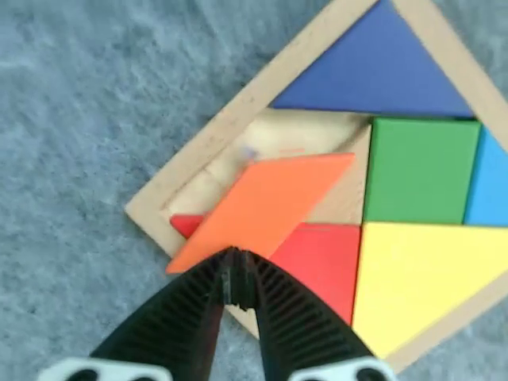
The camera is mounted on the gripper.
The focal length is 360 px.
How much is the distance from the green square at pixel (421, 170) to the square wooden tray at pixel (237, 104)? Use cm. approximately 6.6 centimetres
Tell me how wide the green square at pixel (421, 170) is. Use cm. approximately 3.5 centimetres
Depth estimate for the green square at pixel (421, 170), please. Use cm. approximately 12.1 centimetres
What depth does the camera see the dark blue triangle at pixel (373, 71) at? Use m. approximately 0.113 metres
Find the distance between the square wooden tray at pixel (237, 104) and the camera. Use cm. approximately 11.7 centimetres
